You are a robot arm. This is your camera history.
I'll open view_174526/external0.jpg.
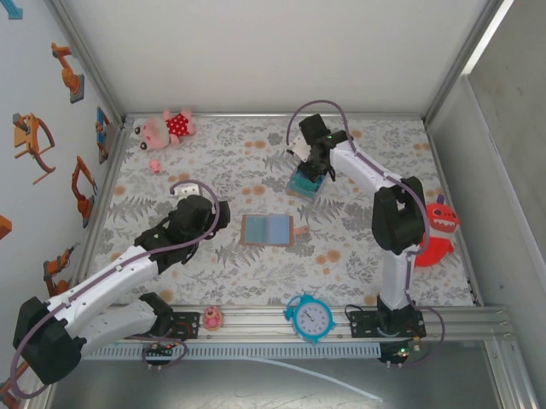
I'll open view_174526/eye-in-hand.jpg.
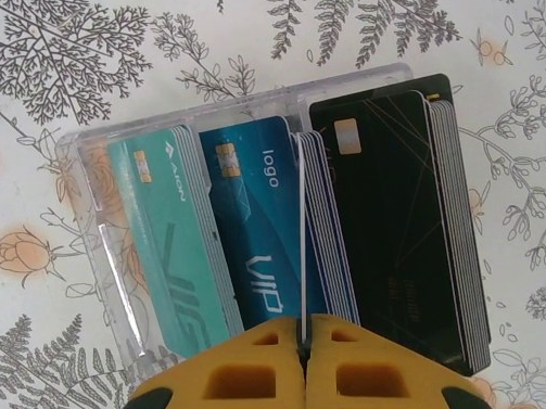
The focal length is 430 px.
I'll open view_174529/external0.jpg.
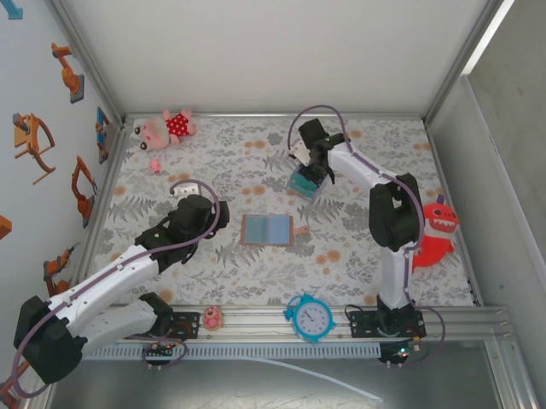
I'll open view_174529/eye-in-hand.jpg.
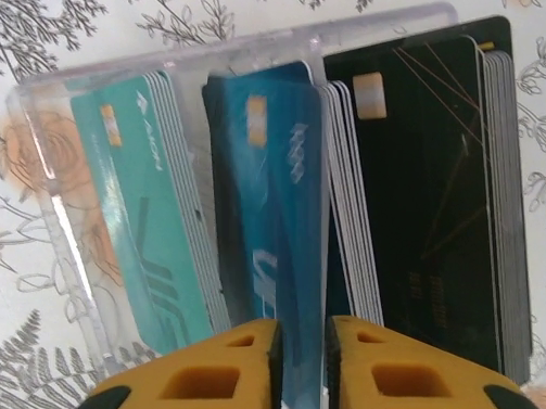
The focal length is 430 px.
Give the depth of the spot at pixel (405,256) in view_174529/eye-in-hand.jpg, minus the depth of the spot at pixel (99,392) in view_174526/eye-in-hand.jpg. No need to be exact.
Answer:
-3 inches
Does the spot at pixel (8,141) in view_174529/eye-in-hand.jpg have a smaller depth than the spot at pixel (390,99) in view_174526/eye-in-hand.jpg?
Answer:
No
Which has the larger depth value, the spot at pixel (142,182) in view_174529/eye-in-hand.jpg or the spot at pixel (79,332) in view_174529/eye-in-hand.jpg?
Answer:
The spot at pixel (79,332) in view_174529/eye-in-hand.jpg
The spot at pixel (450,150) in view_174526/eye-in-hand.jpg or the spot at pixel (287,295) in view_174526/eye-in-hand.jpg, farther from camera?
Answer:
The spot at pixel (287,295) in view_174526/eye-in-hand.jpg
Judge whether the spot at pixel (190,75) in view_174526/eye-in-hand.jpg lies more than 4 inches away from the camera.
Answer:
Yes
